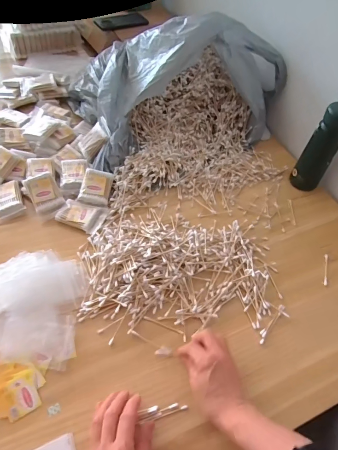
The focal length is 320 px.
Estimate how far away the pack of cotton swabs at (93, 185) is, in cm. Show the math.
Opposite edges: (100, 170), (91, 205)
True span: about 6.8 cm
Span in the image = sqrt((100 - 91)^2 + (205 - 170)^2) = 36 px
Distance from the camera = focal length * true span / span in the image = 320 * 6.8 / 36 = 60.4 cm
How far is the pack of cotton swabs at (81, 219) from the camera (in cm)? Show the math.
Opposite edges: (61, 207), (101, 224)
True span: about 8.0 cm
Span in the image = sqrt((101 - 61)^2 + (224 - 207)^2) = 43 px
Distance from the camera = focal length * true span / span in the image = 320 * 8.0 / 43 = 59.5 cm
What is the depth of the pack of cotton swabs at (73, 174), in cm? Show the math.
Opposite edges: (73, 159), (73, 189)
True span: about 5.9 cm
Span in the image = 189 - 159 = 30 px
Distance from the camera = focal length * true span / span in the image = 320 * 5.9 / 30 = 62.9 cm
